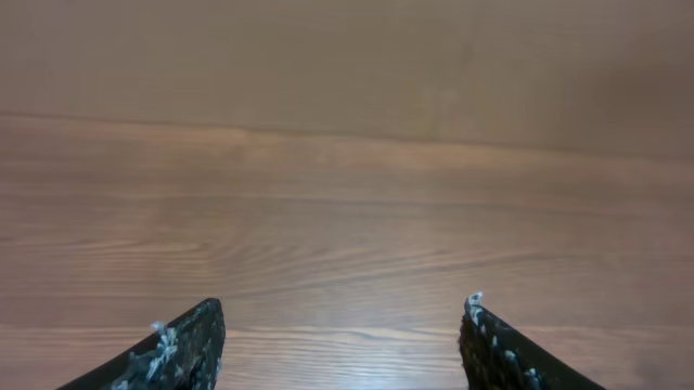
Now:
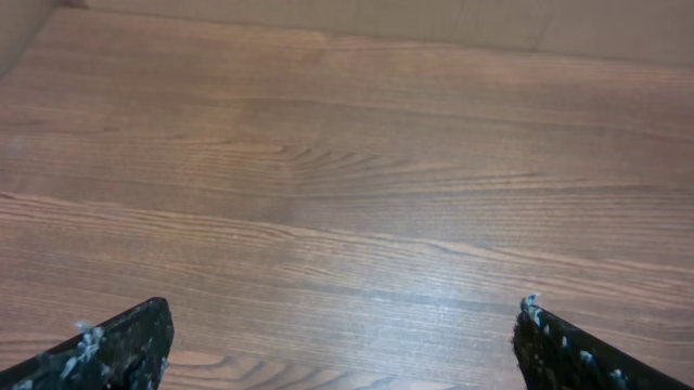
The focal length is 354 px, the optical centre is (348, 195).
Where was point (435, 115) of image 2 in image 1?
[350, 202]
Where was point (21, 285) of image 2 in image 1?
out of view
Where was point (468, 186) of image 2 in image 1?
[385, 269]
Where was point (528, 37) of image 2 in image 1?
[426, 129]
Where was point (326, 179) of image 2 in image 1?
[247, 274]
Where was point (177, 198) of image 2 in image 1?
[80, 311]
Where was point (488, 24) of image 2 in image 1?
[391, 120]
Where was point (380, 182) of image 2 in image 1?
[300, 273]
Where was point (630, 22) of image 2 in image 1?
[502, 117]
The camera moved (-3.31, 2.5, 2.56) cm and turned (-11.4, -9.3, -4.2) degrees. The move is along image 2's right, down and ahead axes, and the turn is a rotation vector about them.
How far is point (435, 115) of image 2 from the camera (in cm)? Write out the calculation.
Same point in image 1: (350, 202)
Lens distortion: small
Without the rotation = (350, 202) rotated by (11.4, 9.3, 4.2) degrees = (411, 133)
Disparity in x = 411 - 435 = -24 px
Pixels from centre = 411 - 348 = 63 px
Depth = (focal length * move right - pixels from centre * move ahead) / disparity = (354 * (-3.31) - 63 * 2.56) / (-24) = (-1171.74 - 161.28) / (-24) = -1333.02 / (-24) = 55.5 cm
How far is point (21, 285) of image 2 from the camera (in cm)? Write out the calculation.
Same point in image 1: out of view, so can't triangulate
Depth by eye ≈ 41.8 cm
